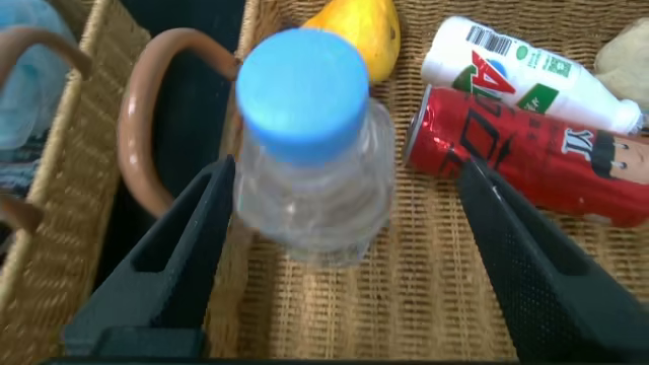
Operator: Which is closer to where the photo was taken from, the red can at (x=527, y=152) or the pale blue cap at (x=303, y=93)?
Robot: Should be the pale blue cap.
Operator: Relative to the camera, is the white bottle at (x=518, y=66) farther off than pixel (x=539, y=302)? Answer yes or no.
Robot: Yes
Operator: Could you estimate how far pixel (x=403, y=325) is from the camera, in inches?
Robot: Close to 8.6 in.
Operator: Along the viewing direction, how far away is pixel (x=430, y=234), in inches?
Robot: 9.4 in, roughly.
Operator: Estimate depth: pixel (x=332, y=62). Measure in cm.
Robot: Around 7.9 cm.
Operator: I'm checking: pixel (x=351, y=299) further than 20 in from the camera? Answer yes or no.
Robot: No
